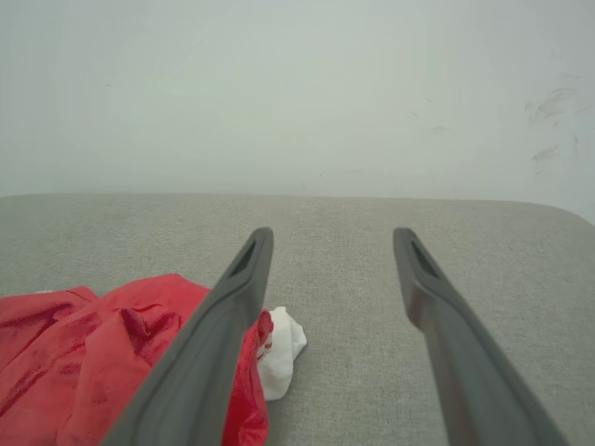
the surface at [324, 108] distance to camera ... 568 millimeters
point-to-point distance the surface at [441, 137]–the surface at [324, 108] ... 230 millimeters
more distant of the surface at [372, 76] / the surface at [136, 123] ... The surface at [136, 123]
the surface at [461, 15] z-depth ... 448 millimeters
